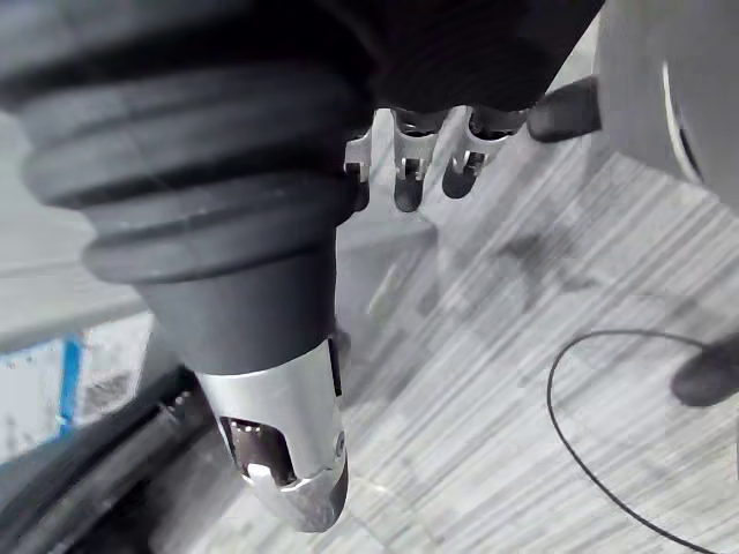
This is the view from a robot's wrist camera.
the spot at pixel x=529, y=358 observed depth:
22.5 inches
spatial distance the spot at pixel x=709, y=481 to the spot at pixel x=460, y=30:
29.0 inches
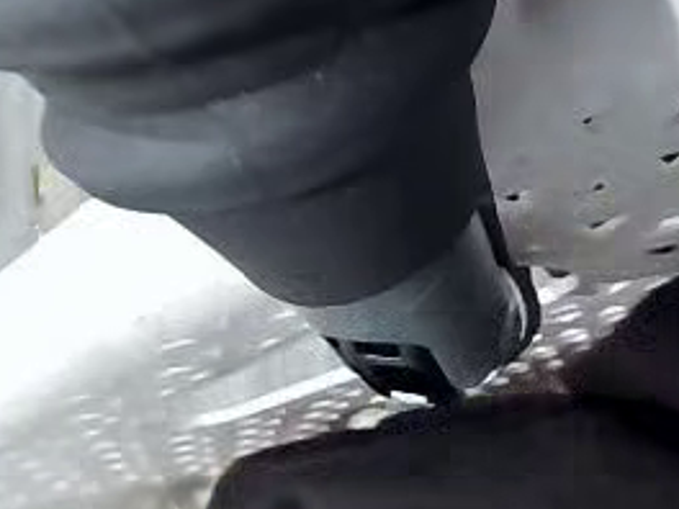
the spot at pixel x=412, y=358 observed depth:
4.0 inches
spatial distance the spot at pixel x=657, y=6 to the spot at pixel x=495, y=155:
1.0 inches
